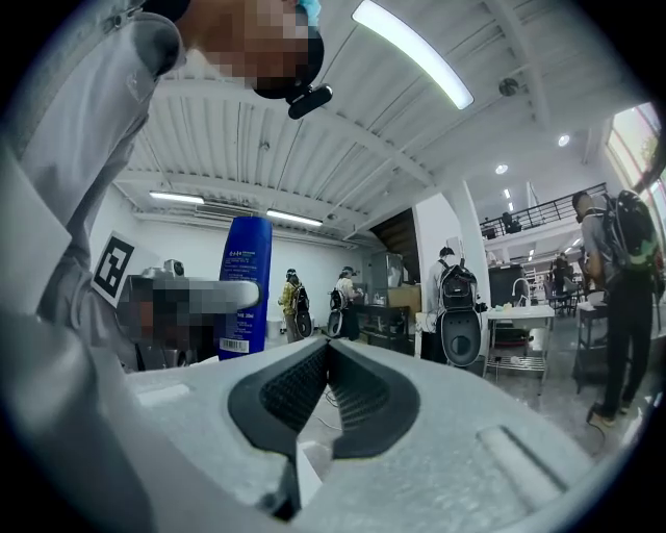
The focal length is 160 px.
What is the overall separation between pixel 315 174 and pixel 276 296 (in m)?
2.962

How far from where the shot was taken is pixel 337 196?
2898 mm

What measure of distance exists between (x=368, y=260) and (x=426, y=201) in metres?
2.613

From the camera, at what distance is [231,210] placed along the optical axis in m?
3.004

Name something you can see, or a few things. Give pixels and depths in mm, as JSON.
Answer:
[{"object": "bottle", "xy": [248, 250], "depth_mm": 156}]

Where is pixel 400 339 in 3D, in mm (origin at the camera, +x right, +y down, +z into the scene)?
(1086, 1177, 2179)

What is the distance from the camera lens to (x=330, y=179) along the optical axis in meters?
2.428

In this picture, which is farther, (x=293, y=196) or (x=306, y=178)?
(x=293, y=196)

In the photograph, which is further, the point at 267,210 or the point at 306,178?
the point at 267,210

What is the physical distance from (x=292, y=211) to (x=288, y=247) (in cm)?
111.4

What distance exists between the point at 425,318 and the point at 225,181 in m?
3.615

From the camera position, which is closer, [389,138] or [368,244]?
[389,138]

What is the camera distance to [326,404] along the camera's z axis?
3.780 feet

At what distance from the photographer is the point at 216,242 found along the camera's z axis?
3441 millimetres

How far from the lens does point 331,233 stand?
4663 millimetres

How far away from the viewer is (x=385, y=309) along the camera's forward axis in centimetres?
219.5

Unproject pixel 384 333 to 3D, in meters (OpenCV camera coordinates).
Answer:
(0.917, 1.173, 2.439)

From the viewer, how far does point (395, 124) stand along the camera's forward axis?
4.491ft
